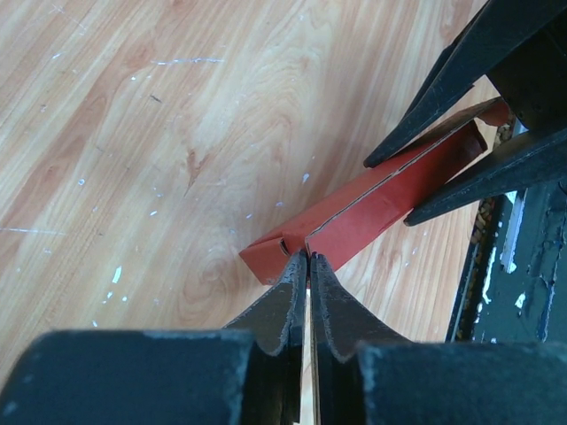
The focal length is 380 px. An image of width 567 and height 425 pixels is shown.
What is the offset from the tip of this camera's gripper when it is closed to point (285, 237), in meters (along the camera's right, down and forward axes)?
(-0.009, -0.008, 0.014)

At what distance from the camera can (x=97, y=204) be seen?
0.21 meters

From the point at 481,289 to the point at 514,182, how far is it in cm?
16.2

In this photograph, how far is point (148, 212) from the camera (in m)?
0.22

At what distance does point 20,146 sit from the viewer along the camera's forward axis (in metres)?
0.21

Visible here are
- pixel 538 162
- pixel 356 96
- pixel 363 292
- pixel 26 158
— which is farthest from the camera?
pixel 356 96

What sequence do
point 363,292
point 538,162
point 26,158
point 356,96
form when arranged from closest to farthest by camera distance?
point 538,162 < point 26,158 < point 363,292 < point 356,96

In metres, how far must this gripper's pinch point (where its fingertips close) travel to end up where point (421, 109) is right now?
0.08

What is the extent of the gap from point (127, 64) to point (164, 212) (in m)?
0.09

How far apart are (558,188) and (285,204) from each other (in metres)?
0.25

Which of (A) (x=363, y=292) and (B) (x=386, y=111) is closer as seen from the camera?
(A) (x=363, y=292)

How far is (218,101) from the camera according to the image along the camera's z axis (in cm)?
24.7

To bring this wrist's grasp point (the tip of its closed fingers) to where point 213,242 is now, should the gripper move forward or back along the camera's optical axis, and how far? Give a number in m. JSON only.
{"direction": "forward", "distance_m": 0.080}

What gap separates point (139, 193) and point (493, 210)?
10.53 inches

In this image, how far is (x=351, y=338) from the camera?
0.07m

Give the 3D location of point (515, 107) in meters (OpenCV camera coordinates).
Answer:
(0.113, -0.051, 0.179)

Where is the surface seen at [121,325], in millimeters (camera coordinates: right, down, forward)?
(-85, 59, 206)

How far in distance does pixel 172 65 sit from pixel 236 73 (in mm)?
40

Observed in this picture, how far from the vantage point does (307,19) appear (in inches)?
11.03

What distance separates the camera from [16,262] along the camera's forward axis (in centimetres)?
19.9

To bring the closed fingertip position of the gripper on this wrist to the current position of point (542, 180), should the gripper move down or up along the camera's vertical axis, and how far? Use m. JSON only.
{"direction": "up", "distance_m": 0.031}

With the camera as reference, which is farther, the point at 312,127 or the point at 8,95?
the point at 312,127

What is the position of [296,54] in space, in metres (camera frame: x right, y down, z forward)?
(0.009, -0.112, 0.271)

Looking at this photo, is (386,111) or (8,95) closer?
(8,95)

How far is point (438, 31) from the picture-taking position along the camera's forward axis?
0.32 metres

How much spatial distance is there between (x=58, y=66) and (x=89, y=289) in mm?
126

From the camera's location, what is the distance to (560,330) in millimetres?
288
